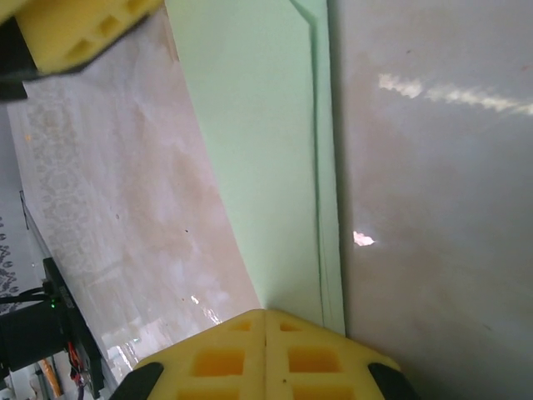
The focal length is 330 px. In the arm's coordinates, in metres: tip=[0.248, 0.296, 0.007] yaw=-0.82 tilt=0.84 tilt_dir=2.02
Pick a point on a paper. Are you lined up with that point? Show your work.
Paper: at (254, 56)
Where the gripper would land if it went straight down: (274, 324)
Offset right in the picture ≈ 0.000 m
Offset up in the picture ≈ 0.071 m
Picture right, in the arm's axes = (cos(yaw), sin(yaw)) = (cos(-0.82), sin(-0.82)) = (0.682, -0.731)
Picture up, in the arm's axes = (-sin(yaw), cos(yaw)) = (0.731, 0.682)
Move = offset right × picture right + offset up × picture up = 0.000 × (0.682, -0.731) + 0.071 × (0.731, 0.682) = (0.052, 0.048) m
Goal = tip + move = (0.248, 0.296) + (0.052, 0.048) = (0.300, 0.344) m
Distance to move = √(0.052² + 0.048²) = 0.071 m
Lined up (within 0.02 m)? 0.071 ≥ 0.02, so no
